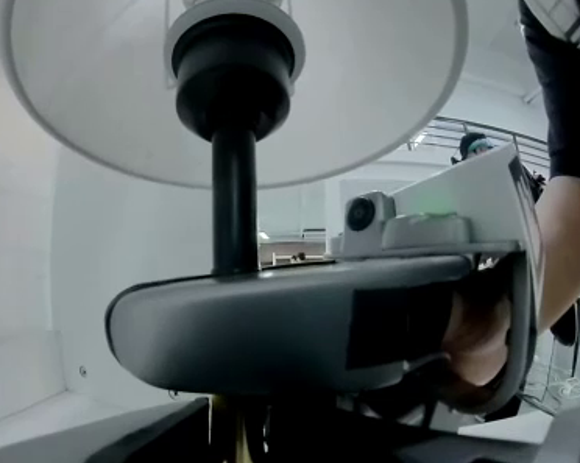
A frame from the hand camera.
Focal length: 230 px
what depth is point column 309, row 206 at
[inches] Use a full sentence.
From the lens, point column 309, row 206 is about 175.8 inches away.
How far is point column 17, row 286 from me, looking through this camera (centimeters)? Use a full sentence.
Looking through the camera, point column 17, row 286 is about 14.8 centimeters away.
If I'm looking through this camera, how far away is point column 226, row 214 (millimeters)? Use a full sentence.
In this image, the depth of point column 226, row 214 is roughly 71 millimeters.
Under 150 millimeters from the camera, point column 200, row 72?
yes
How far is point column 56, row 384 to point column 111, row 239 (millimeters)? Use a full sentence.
The 3D distance between point column 56, row 384 and point column 111, row 239 comes to 208 millimeters.
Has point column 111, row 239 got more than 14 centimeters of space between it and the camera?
yes
